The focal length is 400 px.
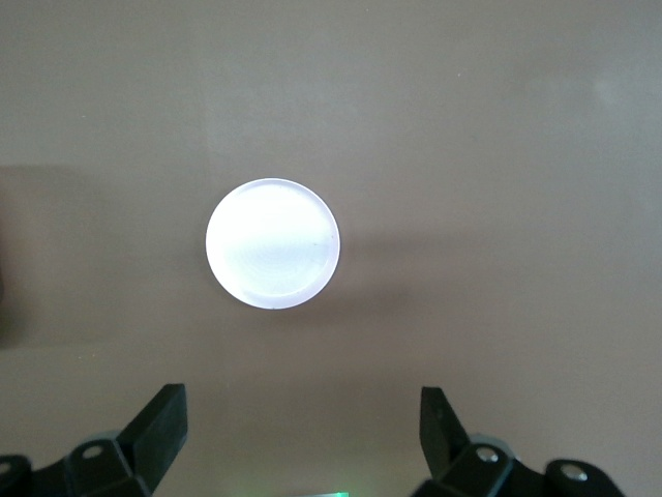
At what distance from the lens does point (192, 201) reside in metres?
0.56

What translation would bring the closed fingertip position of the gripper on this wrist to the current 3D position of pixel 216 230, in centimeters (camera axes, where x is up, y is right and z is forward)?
(8.8, -15.2, 39.4)

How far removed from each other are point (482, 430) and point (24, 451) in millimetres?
728

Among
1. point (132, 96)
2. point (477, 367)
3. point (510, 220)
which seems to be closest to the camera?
point (132, 96)

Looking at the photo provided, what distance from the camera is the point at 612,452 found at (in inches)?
26.78

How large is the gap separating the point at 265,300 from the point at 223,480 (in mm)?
321

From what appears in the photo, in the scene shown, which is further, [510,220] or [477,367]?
[477,367]

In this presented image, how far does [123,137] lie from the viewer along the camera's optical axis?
1.756 ft

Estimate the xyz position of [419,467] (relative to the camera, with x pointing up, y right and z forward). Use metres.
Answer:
(-0.362, 0.143, 0.663)

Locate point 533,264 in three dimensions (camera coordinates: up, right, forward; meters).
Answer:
(-0.021, 0.304, 0.606)

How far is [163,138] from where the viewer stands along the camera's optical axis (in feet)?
1.77

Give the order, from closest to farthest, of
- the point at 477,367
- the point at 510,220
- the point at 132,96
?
the point at 132,96, the point at 510,220, the point at 477,367

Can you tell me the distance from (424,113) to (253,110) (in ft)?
0.77

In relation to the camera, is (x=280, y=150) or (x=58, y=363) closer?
(x=280, y=150)

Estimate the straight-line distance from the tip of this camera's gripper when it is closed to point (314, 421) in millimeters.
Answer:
519

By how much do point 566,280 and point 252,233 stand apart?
48.1 cm

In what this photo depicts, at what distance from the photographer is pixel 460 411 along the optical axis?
648 mm

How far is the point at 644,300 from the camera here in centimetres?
62.9

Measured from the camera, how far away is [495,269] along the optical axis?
0.60 meters

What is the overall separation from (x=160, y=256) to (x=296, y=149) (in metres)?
0.24

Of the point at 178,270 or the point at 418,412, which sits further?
the point at 418,412

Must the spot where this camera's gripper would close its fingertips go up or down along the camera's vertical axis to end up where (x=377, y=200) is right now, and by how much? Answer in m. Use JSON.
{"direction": "up", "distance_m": 0.131}

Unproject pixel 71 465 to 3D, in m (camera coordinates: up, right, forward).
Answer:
(-0.055, -0.067, 0.101)

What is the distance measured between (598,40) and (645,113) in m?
0.13

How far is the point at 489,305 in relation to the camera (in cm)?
61.5

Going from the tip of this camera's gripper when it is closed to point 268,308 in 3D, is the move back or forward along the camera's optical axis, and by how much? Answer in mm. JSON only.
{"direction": "forward", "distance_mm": 414}

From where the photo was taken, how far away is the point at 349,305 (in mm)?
601
